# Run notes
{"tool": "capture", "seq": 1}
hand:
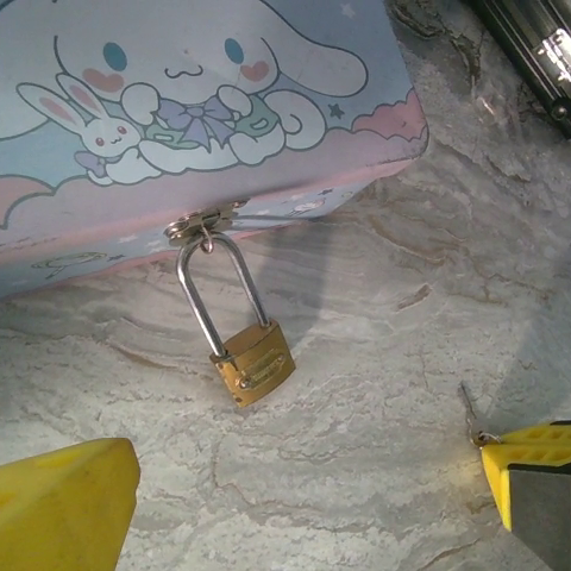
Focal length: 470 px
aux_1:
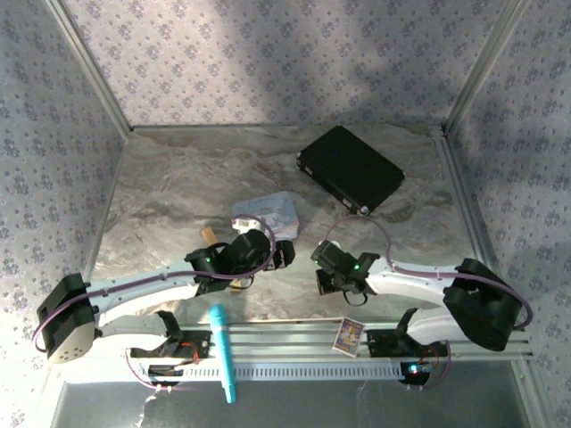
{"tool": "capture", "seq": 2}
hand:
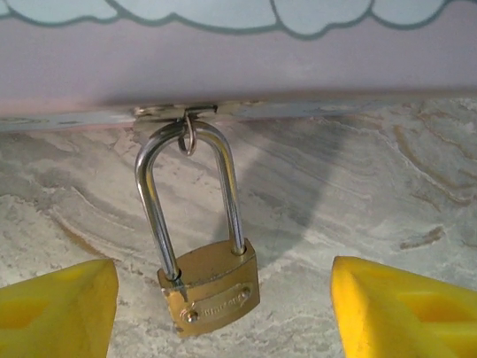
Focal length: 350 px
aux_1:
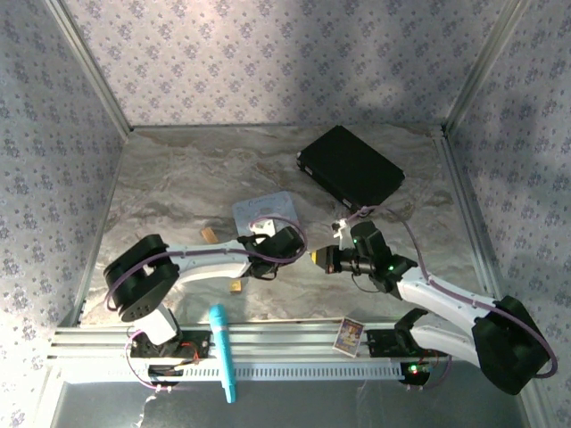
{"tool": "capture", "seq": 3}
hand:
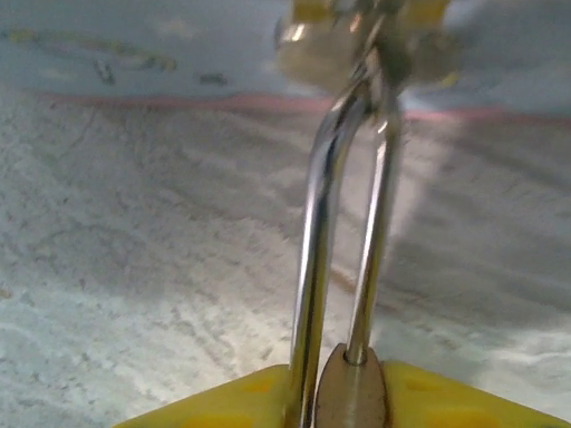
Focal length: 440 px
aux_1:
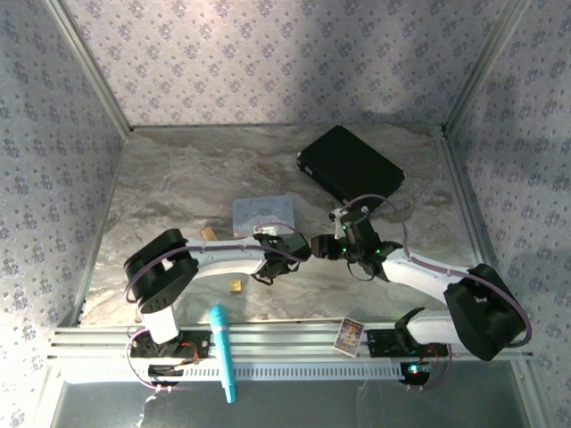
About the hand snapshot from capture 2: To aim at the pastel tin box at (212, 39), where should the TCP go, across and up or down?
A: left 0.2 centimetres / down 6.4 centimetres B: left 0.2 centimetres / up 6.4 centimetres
B: left 0.2 centimetres / up 6.4 centimetres
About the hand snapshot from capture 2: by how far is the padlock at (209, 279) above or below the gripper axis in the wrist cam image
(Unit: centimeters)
Down 0.6 centimetres
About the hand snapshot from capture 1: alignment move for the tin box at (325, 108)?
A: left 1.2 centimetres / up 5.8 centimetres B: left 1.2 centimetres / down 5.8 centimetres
A: left 1.2 centimetres / up 5.8 centimetres
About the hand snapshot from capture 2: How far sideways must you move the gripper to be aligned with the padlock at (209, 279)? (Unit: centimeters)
Left 0.4 centimetres
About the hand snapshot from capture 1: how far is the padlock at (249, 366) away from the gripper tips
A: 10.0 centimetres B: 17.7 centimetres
A: 10.0 centimetres
